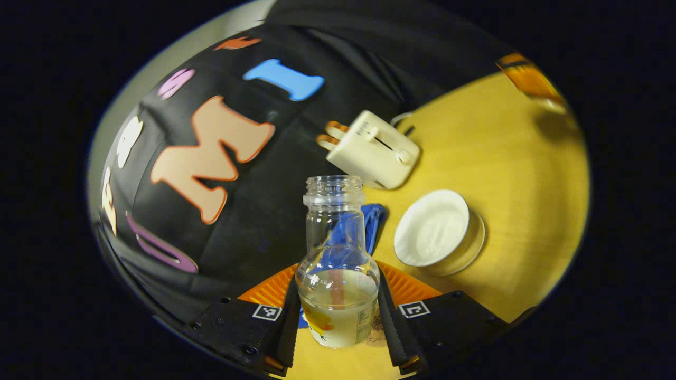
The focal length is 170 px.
[INFO] the point at <232, 113> camera distance: 389 millimeters.
[INFO] depth reading for the point at <368, 131>: 282 millimeters.
[INFO] closer one (the point at <366, 124>, the point at <199, 245>): The point at <366, 124>.
[INFO] the point at <225, 285> range from camera: 394 millimeters.
[INFO] the point at <418, 244> / the point at <225, 285> distance: 605 millimeters.
